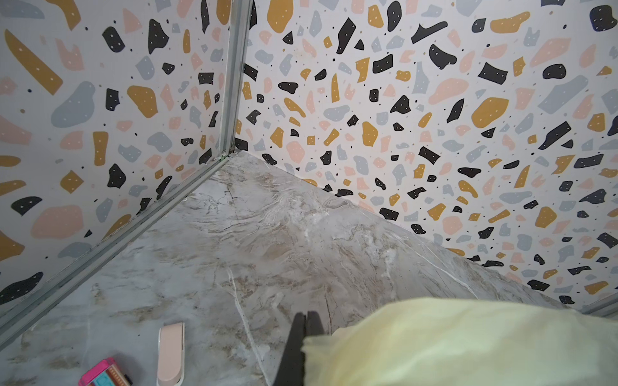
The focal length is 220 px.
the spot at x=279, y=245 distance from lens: 17 inches
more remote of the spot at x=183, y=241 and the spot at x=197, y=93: the spot at x=197, y=93
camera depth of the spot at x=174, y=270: 13 inches
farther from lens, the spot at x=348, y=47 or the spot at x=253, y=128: the spot at x=253, y=128
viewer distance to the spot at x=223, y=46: 19 inches
